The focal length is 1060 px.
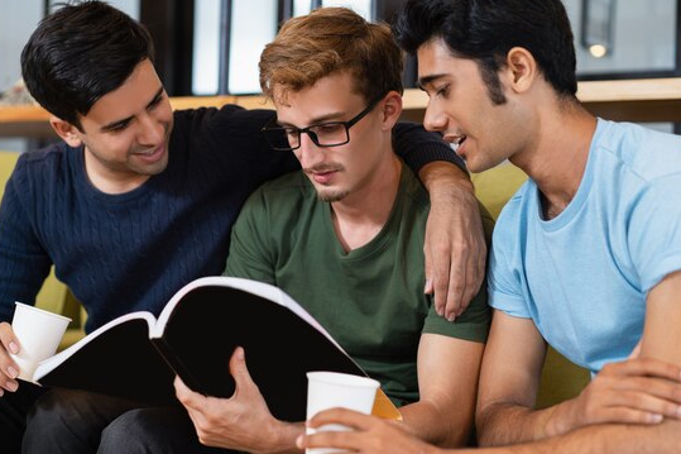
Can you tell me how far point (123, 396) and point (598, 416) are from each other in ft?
2.29

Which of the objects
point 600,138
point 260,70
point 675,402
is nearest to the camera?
point 675,402

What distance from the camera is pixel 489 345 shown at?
1.50 metres

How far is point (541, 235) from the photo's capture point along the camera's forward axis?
141 cm

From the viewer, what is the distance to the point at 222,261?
185 cm

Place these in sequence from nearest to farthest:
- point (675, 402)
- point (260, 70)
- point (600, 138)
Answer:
point (675, 402), point (600, 138), point (260, 70)

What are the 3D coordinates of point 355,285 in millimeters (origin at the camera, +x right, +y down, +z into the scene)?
(23, 90, 1642)

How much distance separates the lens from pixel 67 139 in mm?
1909

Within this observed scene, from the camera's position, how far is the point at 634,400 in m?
1.13

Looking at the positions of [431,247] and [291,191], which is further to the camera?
[291,191]

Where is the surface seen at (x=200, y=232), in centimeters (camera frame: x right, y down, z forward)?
(-24, 1, 184)

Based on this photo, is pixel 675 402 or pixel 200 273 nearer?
pixel 675 402

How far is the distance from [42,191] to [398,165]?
0.66 meters

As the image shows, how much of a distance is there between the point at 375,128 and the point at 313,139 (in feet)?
0.37

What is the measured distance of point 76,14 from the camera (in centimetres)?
179

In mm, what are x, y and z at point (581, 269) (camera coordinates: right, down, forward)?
(308, 55, 1359)

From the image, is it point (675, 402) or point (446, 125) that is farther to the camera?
point (446, 125)

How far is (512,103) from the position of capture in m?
1.39

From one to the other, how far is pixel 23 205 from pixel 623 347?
1093 millimetres

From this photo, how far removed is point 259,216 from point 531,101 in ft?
1.77

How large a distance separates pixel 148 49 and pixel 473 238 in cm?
71

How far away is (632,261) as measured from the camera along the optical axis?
4.22ft

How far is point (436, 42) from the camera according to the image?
56.2 inches
